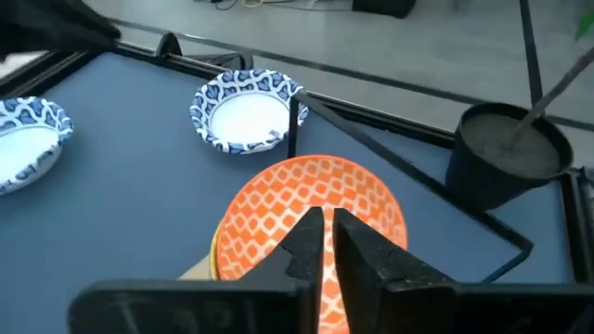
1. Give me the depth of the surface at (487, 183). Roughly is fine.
14 inches
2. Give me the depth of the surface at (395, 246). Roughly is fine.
3 inches
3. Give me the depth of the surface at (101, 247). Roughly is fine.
14 inches
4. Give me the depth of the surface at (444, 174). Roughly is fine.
17 inches
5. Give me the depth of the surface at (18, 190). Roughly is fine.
16 inches
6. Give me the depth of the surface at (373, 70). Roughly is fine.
83 inches
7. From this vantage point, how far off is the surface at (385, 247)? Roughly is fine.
3 inches
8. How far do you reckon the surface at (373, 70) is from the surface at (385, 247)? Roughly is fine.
86 inches
